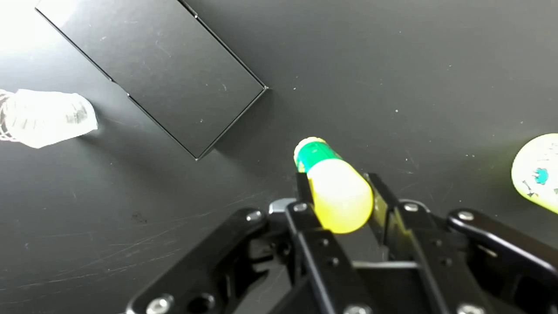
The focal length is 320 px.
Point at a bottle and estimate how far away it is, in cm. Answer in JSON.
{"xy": [52, 118], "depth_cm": 32.3}
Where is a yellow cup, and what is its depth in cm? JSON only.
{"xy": [538, 170], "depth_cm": 33.9}
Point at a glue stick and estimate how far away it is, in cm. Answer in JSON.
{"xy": [339, 196], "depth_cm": 15.3}
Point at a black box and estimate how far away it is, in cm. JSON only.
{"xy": [174, 69], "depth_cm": 29.5}
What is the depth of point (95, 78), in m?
0.376
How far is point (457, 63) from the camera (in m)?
0.358
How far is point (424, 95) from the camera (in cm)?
36.7
